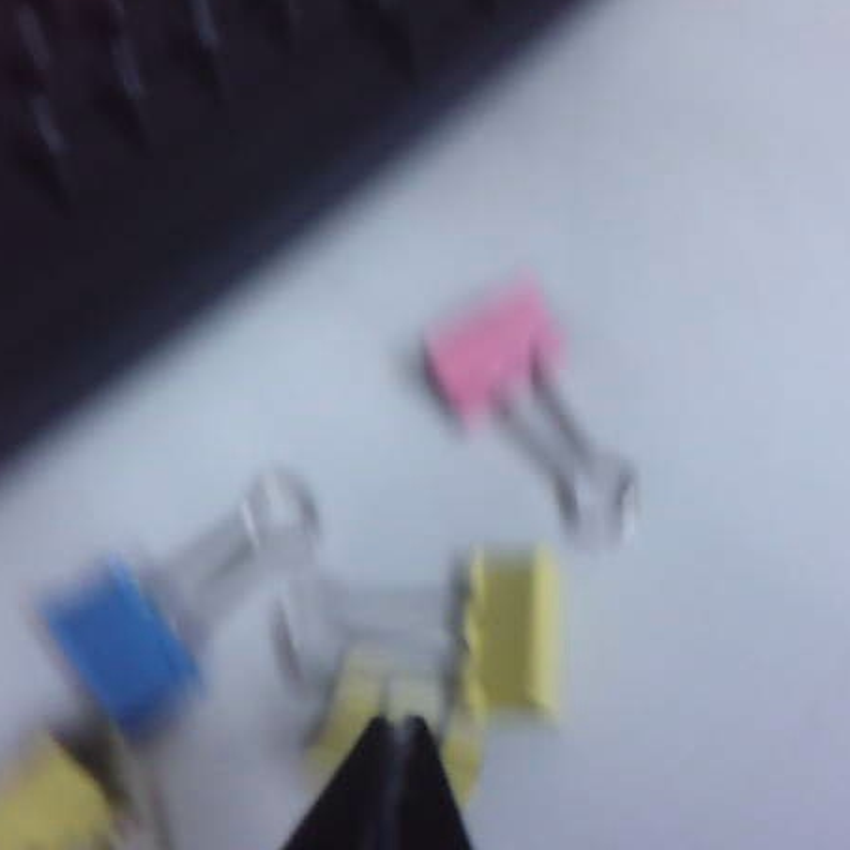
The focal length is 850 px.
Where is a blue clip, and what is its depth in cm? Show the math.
Pixel: (119, 638)
Endpoints: (81, 586), (166, 714)
Size in the image = √((166 - 81)² + (714 - 586)²) = 154 px
Actual size ≈ 2.7 cm
Depth = focal length × actual size / size in the image = 850 × 2.7 / 154 = 14.9 cm
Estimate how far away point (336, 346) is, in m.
0.176
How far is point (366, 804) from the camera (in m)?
0.081
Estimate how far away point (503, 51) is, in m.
0.187
